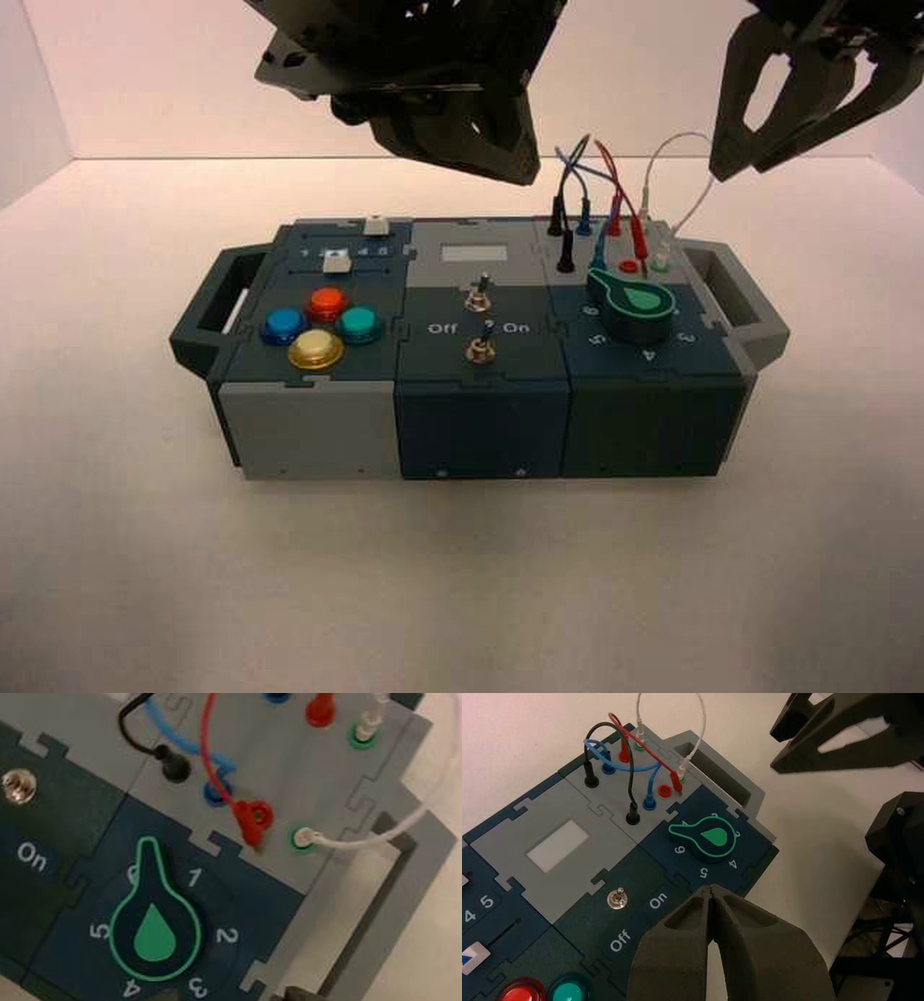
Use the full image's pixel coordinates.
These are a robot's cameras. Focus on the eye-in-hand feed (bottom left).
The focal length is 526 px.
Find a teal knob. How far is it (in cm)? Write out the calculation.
Location: (153, 928)
Edges: (110, 933), (180, 895)
Size in the image = √((180 − 110)² + (933 − 895)²) = 80 px
Physical size ≈ 3.6 cm
Distance from the camera = focal length × physical size ÷ size in the image = 526 × 3.6 ÷ 80 = 23.7 cm
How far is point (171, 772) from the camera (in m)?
0.25
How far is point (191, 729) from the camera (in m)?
0.25
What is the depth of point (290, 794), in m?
0.25
